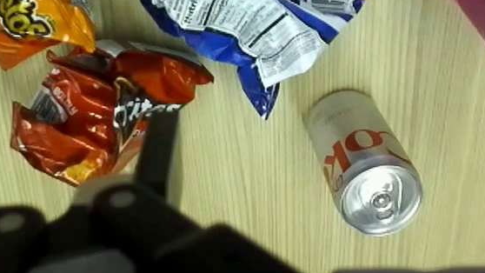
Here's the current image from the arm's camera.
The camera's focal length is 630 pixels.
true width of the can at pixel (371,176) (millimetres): 54
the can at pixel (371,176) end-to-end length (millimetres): 109
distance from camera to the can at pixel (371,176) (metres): 0.40
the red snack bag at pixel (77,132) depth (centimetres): 41
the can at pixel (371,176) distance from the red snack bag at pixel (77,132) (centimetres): 19
